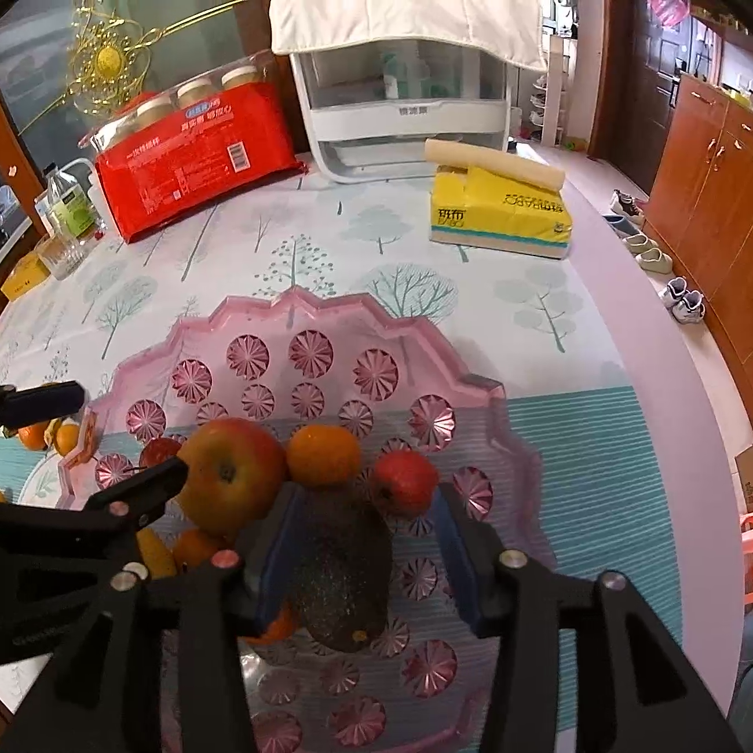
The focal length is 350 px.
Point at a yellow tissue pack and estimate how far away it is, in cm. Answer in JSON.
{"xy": [500, 215], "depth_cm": 26.8}
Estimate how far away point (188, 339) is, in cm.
20.7
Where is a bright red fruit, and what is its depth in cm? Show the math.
Location: (404, 484)
Endpoints: (389, 516), (414, 450)
Span in pixels = sqrt((414 - 389)**2 + (516 - 450)**2) = 71 px
True span ~ 3.5 cm
Distance from the camera = focal length * true span / span in pixels = 350 * 3.5 / 71 = 17.3 cm
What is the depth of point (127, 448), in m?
0.193
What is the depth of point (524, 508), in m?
0.130
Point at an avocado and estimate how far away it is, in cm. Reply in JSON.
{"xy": [340, 568], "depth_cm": 13.7}
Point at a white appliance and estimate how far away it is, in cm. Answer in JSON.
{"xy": [401, 110], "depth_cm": 29.4}
